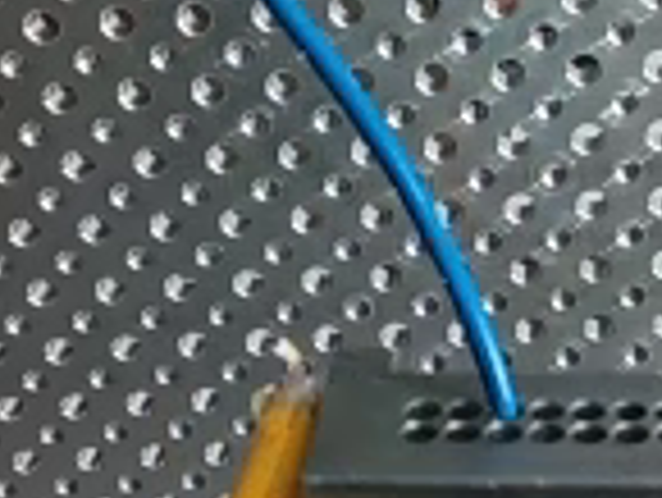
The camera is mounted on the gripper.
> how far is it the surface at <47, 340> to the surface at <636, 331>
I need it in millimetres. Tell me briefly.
174 millimeters or so.
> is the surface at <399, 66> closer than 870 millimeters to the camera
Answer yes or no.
yes
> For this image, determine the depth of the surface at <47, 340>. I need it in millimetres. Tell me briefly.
424 millimeters.
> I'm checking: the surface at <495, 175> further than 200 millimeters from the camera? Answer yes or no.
yes
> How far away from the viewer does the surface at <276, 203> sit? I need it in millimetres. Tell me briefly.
Its depth is about 389 millimeters.
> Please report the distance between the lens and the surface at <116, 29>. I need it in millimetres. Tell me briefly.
371 millimeters, roughly.
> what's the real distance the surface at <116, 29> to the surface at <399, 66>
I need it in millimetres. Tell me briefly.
Straight line: 74 millimeters.
